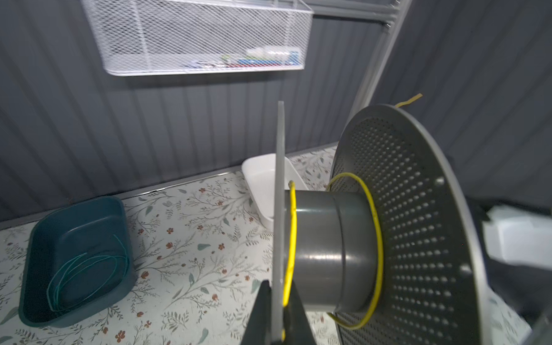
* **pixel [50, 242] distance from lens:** 18.4 inches
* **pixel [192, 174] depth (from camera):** 28.1 inches
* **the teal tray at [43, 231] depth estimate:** 17.9 inches
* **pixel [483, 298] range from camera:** 2.5 inches
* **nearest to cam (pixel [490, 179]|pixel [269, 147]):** Pixel [490, 179]
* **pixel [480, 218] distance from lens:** 11.7 inches
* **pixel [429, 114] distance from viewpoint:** 25.3 inches
